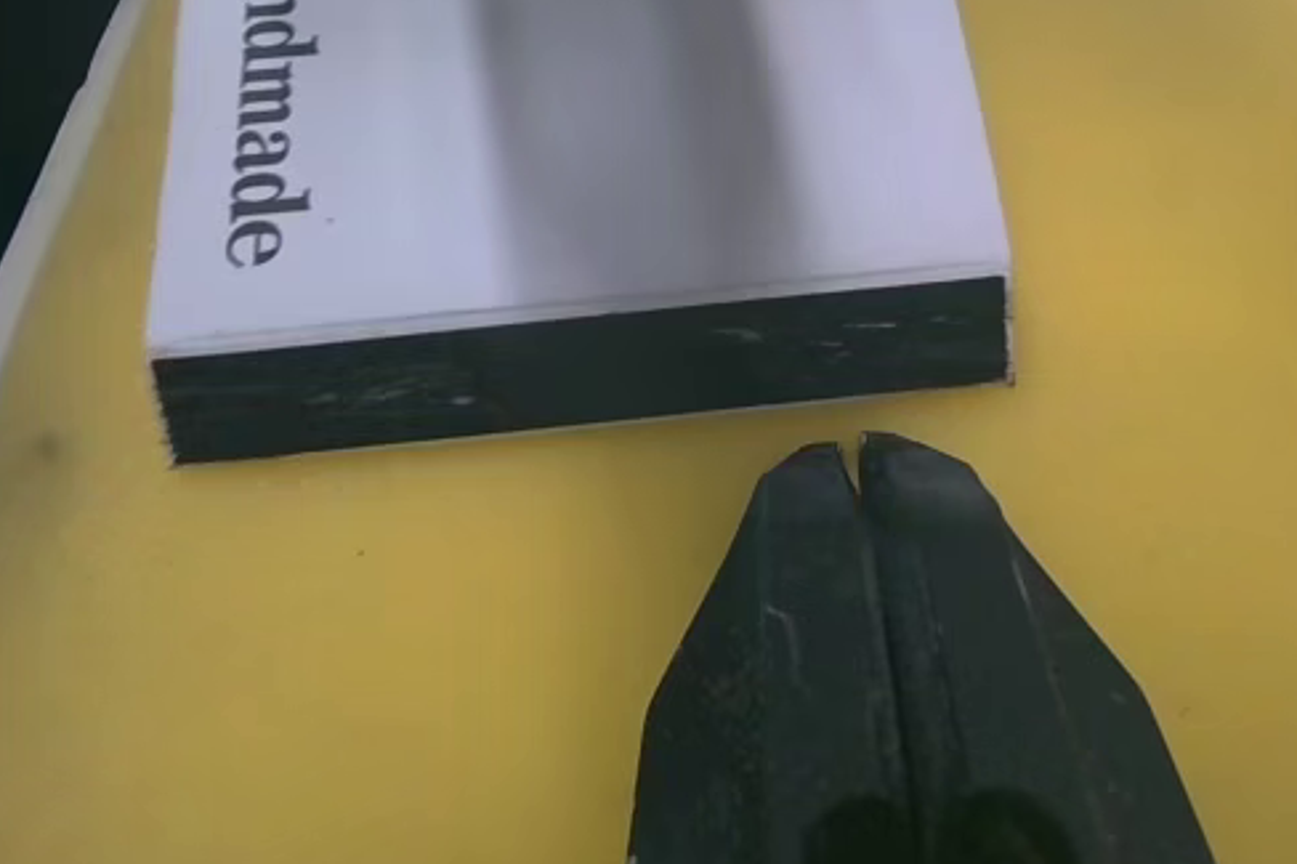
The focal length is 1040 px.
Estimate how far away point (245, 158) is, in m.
0.106
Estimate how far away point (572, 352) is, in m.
0.100
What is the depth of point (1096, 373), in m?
0.103
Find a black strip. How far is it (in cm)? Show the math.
Location: (647, 365)
Edges: (166, 412), (1004, 329)
Size in the image = sqrt((1004 - 166)^2 + (412 - 329)^2) = 842 px
Actual size: about 8.3 cm
Depth = focal length * actual size / size in the image = 1040 * 8.3 / 842 = 10.3 cm
